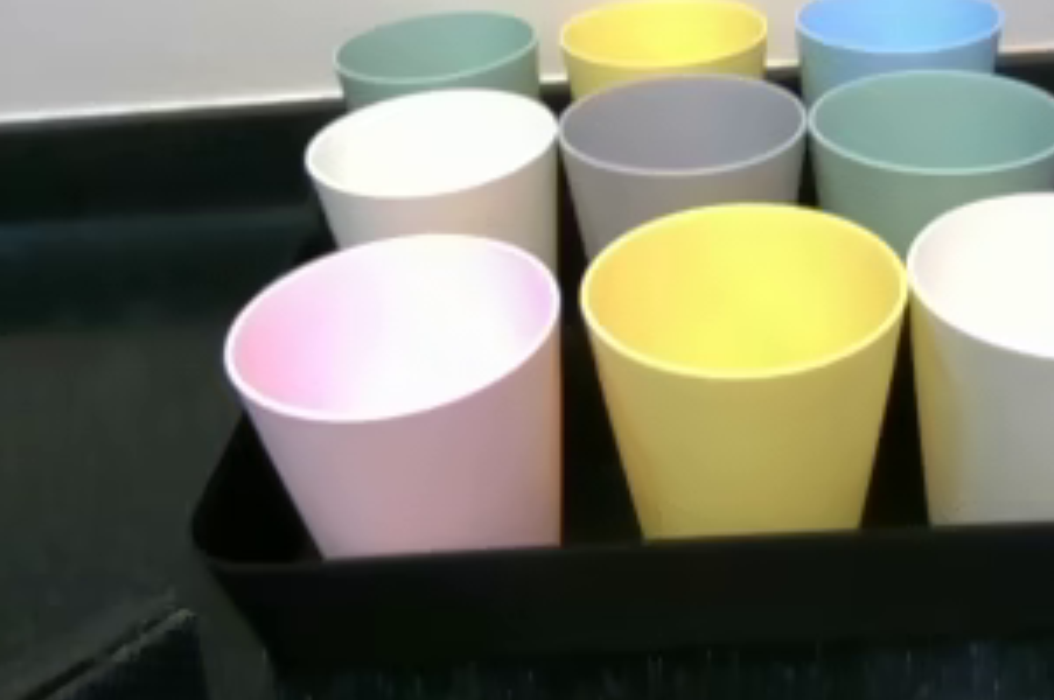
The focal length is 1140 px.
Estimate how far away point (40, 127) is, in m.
0.531
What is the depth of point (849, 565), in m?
0.282
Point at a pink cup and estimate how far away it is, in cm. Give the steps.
Location: (435, 425)
Edges: (245, 402), (560, 386)
Size in pixels = √((560 - 245)² + (402 - 386)²) = 315 px
True size ≈ 7.2 cm
Depth = focal length · true size / size in pixels = 1140 · 7.2 / 315 = 26.1 cm
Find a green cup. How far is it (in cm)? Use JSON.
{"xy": [996, 131], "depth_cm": 40.1}
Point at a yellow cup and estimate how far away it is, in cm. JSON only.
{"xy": [747, 292], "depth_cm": 32.5}
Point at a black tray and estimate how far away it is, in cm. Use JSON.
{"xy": [901, 579], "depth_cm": 28.5}
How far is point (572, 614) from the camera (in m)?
0.287
